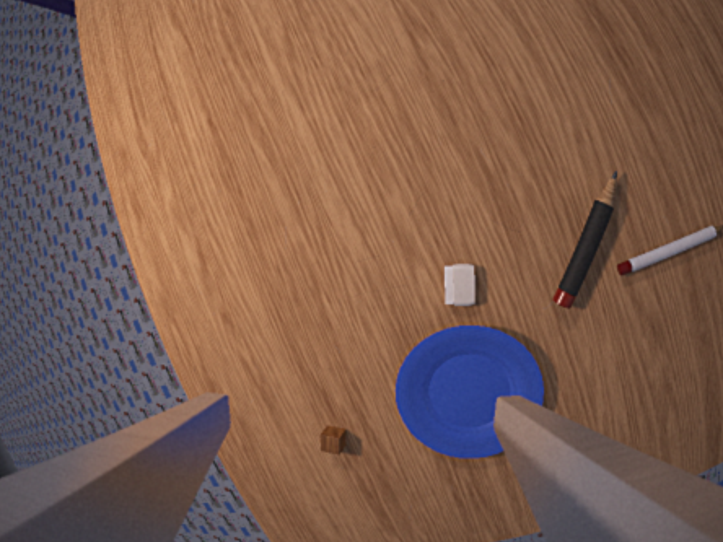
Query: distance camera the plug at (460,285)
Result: 13.6in
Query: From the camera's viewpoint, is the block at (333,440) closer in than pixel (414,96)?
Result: no
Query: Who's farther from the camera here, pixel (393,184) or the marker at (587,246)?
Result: pixel (393,184)
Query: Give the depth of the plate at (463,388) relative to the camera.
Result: 14.4in
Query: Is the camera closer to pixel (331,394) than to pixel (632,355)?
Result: no
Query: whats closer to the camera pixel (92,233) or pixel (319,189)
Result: pixel (319,189)
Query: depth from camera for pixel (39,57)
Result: 61.7in
